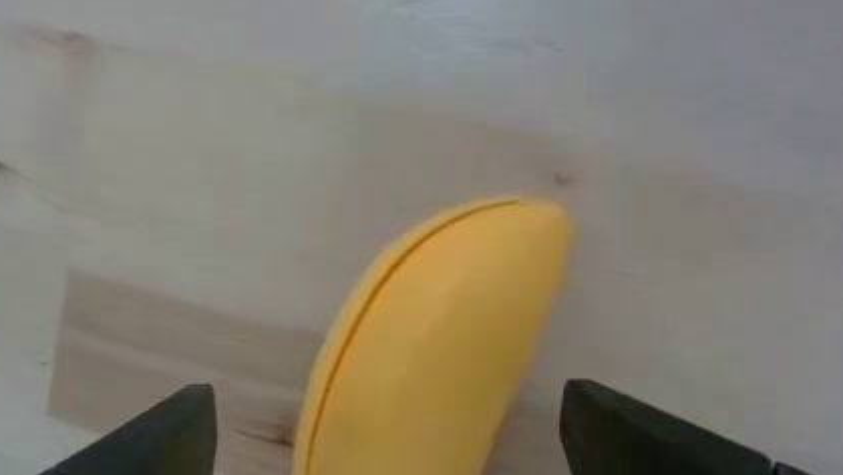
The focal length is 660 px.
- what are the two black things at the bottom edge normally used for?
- gripping and picking things up
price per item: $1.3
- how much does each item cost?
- $1.3
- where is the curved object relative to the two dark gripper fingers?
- between them
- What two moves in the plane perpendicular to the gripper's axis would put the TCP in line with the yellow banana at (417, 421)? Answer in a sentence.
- Aiming the tool tip at the yellow banana at (417, 421) without moving forward requires 0.5 cm to the right and 0.5 cm down.
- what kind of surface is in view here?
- it's a pale, light-coloured wooden-looking surface with some darker marks.
